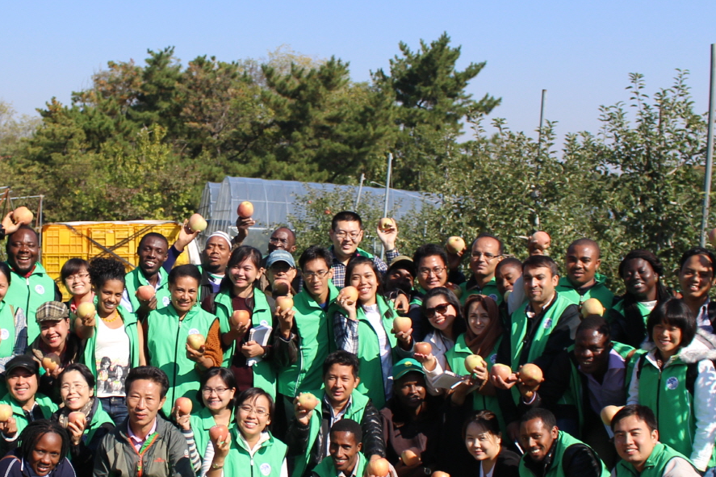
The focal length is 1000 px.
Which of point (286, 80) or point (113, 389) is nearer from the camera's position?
point (113, 389)

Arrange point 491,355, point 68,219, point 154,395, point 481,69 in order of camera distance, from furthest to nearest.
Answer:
point 481,69
point 68,219
point 491,355
point 154,395

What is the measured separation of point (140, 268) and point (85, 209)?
29.1 meters

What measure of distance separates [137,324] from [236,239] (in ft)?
5.89

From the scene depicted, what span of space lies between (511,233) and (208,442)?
6393 mm

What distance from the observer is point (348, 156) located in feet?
128

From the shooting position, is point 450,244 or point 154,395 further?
point 450,244

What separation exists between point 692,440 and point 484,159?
711cm

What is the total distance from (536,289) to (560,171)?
18.7 feet

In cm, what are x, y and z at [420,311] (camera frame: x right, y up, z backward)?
(43, -51, -709)

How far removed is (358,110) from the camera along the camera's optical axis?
128 feet

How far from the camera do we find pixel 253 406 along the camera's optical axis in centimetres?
588

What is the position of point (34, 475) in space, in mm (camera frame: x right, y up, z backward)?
(-1848, -1359, -5462)

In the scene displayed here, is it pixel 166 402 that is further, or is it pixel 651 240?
pixel 651 240

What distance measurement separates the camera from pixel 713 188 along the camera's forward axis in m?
9.19

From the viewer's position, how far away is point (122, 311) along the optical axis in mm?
6704

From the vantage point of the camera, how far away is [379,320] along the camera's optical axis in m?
6.80

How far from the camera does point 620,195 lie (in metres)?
9.51

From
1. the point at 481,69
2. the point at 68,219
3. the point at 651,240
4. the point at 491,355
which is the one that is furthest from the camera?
the point at 481,69

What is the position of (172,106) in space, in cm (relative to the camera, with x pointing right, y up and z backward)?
(-835, 593, -4477)

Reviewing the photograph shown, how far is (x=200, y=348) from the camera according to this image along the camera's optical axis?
21.1 ft

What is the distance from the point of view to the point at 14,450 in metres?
5.51

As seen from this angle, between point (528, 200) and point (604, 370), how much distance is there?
19.0 feet
